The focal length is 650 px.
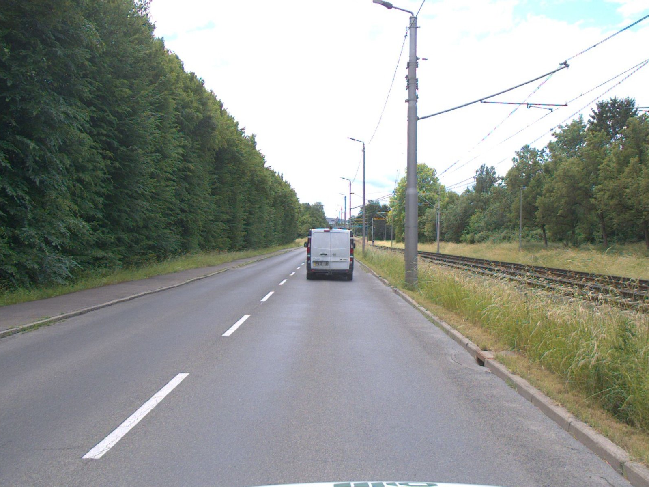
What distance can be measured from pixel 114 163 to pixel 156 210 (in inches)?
239

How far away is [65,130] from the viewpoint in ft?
65.9

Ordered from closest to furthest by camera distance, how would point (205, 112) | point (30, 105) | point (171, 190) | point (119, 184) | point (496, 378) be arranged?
point (496, 378), point (30, 105), point (119, 184), point (171, 190), point (205, 112)

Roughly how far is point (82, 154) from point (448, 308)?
14.3m

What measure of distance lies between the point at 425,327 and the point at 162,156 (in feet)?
64.3

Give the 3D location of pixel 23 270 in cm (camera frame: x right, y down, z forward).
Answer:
(-825, 69, 1833)

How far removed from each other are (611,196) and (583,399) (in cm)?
4326

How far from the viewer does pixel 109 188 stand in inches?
988

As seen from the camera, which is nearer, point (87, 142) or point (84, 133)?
point (87, 142)

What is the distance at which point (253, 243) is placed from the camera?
7306 cm

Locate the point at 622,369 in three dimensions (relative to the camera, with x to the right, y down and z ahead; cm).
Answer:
(267, 107, 578)

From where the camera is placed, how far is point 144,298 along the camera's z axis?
18.7m

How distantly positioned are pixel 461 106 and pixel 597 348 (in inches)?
670

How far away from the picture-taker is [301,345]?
387 inches

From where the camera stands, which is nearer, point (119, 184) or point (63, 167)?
point (63, 167)

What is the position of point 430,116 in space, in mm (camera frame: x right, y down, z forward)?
(3540, -4041, 21675)

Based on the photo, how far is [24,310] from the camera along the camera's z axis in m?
14.6

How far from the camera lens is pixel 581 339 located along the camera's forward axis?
662cm

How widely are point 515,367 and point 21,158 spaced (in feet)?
53.6

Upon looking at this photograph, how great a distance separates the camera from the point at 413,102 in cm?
2169

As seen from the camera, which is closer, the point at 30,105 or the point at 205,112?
the point at 30,105

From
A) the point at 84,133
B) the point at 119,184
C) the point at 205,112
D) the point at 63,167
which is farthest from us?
the point at 205,112

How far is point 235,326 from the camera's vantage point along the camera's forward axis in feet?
38.5
